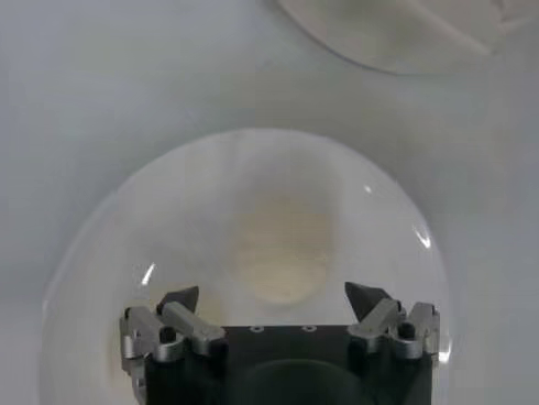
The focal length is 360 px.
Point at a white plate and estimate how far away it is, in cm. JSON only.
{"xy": [261, 217], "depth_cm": 27.8}
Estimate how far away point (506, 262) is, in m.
0.351
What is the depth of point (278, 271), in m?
0.284
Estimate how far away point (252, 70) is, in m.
0.283
